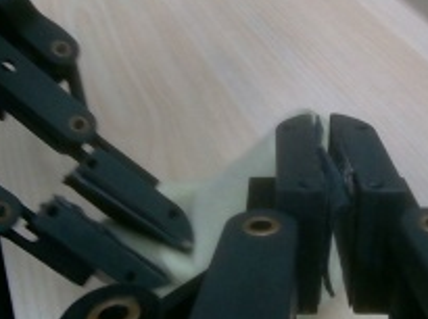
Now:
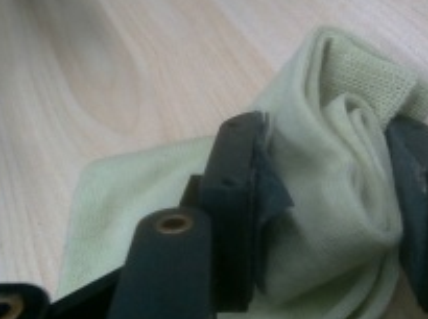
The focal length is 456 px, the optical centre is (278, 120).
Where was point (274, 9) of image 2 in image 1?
[264, 94]
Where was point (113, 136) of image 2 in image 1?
hidden
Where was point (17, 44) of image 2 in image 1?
hidden
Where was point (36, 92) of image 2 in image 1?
hidden
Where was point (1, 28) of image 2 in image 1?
hidden
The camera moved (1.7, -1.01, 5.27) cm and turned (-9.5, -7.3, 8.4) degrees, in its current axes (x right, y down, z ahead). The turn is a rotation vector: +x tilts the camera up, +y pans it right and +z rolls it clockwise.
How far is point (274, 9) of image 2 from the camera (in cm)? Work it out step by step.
Same point in image 1: (264, 94)
Lens distortion: small
With the camera's turn undone = (264, 94) rotated by (9.5, 7.3, -8.4) degrees = (313, 15)
Shift in x = 313 - 274 = 39 px
Pixels from centre = 313 - 278 = 35 px
Depth = (focal length · move right - pixels from centre · move ahead) / shift = (456 · 1.7 - 35 · 5.27) / 39 = (775.2 - 184.45) / 39 = 590.75 / 39 = 15.1 cm
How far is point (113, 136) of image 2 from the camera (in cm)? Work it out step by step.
Same point in image 1: hidden, so can't triangulate
Depth by eye ≈ 15.2 cm
